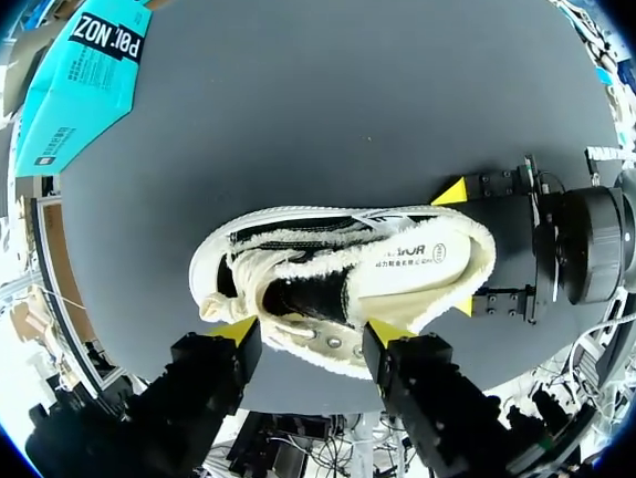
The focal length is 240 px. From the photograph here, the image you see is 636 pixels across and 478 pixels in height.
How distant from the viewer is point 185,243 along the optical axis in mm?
231

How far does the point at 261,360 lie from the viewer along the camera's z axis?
24.7cm

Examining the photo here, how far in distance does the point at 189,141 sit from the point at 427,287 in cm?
27.1

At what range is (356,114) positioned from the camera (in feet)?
0.603

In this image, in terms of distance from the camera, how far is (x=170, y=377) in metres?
0.060

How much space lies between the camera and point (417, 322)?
14.9 cm

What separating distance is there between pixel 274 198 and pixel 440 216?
0.461 feet

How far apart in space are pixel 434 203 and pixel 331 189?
0.091 metres

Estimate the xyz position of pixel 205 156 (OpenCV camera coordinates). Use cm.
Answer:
(-11.5, -8.4, 20.9)

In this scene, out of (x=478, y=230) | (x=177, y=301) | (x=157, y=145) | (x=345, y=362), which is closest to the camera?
(x=345, y=362)

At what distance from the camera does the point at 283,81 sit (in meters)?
0.185

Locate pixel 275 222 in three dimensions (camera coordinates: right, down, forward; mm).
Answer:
(-33, -13, 180)

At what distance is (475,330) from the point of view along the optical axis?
206mm

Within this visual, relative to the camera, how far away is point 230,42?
0.180 m

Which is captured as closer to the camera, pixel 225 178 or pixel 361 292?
pixel 361 292

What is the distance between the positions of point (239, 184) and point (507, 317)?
1.088ft

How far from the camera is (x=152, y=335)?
0.906 feet

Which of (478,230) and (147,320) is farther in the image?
(147,320)

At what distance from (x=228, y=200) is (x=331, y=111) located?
0.129 m

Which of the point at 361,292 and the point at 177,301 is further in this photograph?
the point at 177,301

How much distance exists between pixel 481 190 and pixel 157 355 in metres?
0.479

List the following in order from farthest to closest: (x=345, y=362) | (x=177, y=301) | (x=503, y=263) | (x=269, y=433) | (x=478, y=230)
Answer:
(x=269, y=433)
(x=177, y=301)
(x=503, y=263)
(x=478, y=230)
(x=345, y=362)

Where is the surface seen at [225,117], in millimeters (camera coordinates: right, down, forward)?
(-93, -122, 199)
